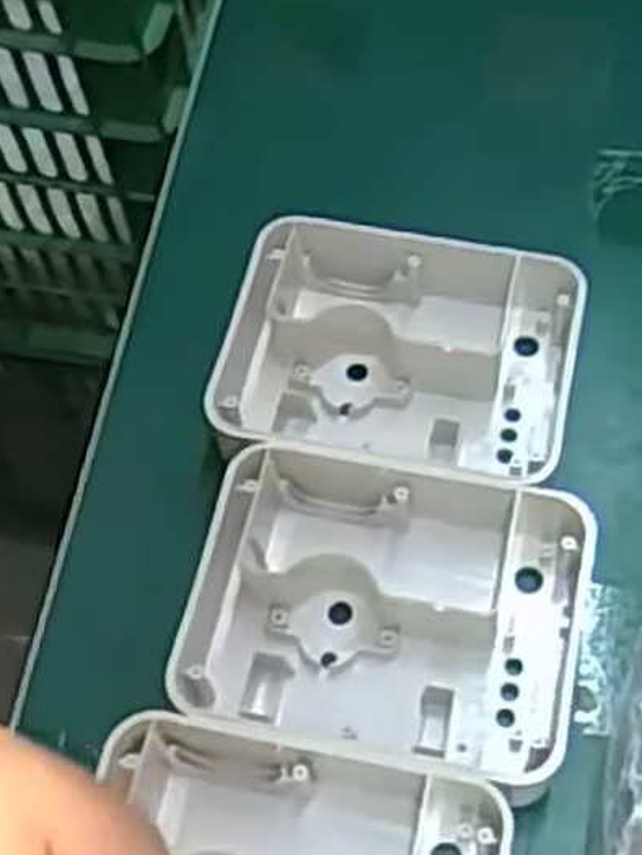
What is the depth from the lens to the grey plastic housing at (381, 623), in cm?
43.0
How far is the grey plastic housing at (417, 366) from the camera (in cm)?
48.0
